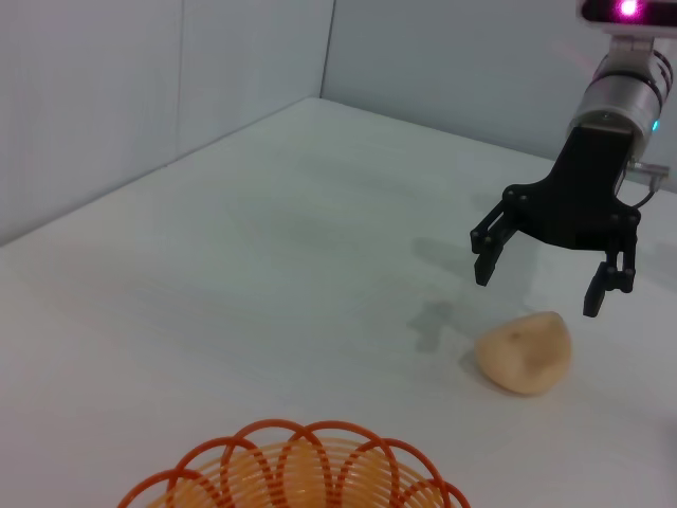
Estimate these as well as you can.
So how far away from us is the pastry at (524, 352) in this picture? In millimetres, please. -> 435 mm
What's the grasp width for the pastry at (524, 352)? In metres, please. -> 0.062 m
